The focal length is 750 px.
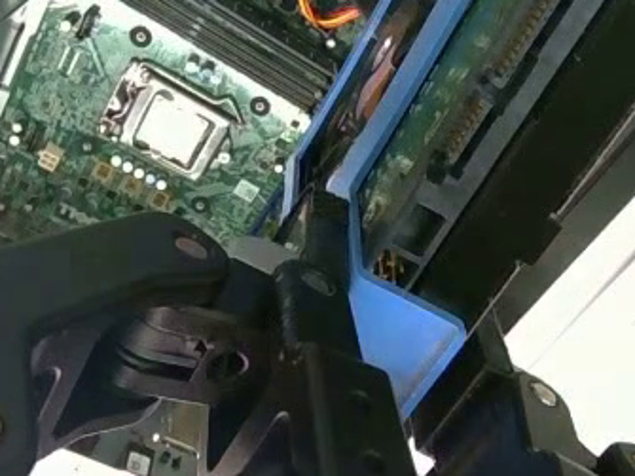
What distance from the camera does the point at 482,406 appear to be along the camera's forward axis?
0.13m

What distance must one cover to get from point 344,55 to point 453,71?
0.30 meters

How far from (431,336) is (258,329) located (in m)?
0.03

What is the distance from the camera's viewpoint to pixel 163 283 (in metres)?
0.10

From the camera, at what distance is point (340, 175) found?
6.65 inches

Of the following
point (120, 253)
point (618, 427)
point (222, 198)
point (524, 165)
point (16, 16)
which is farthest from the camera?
point (618, 427)

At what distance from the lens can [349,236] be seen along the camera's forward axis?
14.2 centimetres

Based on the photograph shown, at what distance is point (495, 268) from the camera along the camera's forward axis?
0.446 ft

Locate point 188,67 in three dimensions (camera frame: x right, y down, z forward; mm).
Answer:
(-72, -95, 432)

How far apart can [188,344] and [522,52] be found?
0.07 metres

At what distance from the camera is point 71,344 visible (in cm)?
9.5

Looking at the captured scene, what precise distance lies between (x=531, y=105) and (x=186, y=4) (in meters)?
0.32

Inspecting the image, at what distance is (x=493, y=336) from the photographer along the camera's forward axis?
0.457ft

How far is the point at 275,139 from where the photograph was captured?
1.513ft

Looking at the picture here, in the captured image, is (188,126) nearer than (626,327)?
Yes

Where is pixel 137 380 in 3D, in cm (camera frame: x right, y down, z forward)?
(-2.6, 2.0, 10.7)

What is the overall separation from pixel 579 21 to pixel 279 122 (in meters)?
0.34

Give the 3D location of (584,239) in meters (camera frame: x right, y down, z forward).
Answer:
(0.112, 0.001, 0.313)

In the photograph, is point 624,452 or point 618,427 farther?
point 618,427

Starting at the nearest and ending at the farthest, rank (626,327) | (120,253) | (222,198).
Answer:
(120,253)
(222,198)
(626,327)

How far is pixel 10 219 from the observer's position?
0.48 m

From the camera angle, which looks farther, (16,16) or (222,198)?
(222,198)

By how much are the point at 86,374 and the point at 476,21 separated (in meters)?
0.09
